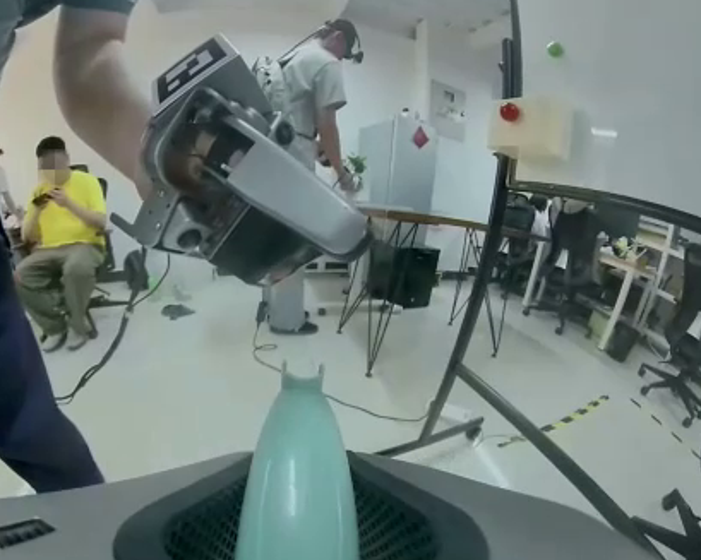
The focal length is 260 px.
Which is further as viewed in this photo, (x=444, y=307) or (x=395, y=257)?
(x=444, y=307)

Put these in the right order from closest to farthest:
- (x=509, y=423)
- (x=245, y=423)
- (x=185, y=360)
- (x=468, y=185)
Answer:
1. (x=245, y=423)
2. (x=509, y=423)
3. (x=185, y=360)
4. (x=468, y=185)

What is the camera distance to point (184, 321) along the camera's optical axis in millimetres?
1788

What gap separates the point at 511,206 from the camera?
10.204 feet

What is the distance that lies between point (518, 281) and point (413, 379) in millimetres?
3026

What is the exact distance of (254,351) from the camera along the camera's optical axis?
149.5 cm

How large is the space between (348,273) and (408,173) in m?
1.427

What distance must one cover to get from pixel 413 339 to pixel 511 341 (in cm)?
88.6

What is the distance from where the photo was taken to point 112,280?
8.070 feet

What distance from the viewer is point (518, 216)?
305.2 cm

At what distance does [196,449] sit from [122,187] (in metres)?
3.071

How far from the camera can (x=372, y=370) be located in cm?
145.1

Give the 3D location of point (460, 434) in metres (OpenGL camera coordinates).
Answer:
(0.505, -0.652, -1.007)

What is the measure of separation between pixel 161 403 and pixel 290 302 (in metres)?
1.016

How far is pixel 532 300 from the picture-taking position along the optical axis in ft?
10.224

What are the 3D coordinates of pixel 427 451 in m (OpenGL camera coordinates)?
(0.333, -0.667, -0.908)

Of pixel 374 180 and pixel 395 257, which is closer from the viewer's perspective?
pixel 395 257

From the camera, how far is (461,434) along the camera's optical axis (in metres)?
1.005

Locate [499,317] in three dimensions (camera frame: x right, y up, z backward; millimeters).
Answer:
(1515, -342, -2519)

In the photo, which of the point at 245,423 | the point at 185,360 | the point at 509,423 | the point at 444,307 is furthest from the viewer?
the point at 444,307

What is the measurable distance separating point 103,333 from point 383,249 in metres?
2.464

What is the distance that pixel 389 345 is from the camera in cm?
177.0
